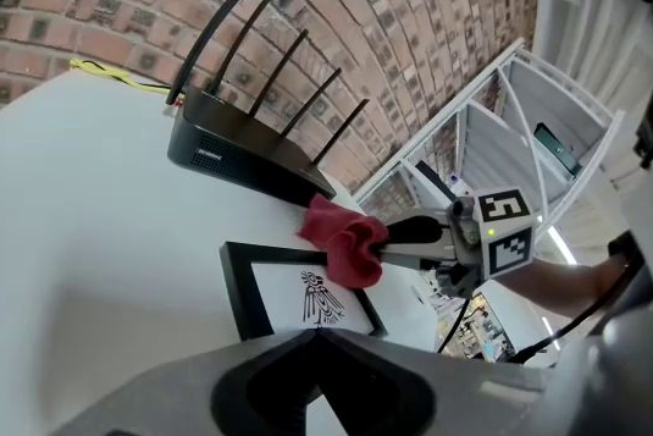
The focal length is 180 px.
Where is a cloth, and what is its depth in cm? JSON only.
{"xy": [342, 238], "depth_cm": 20.6}
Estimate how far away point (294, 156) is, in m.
0.292
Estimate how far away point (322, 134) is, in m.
0.531
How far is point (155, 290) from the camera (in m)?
0.080
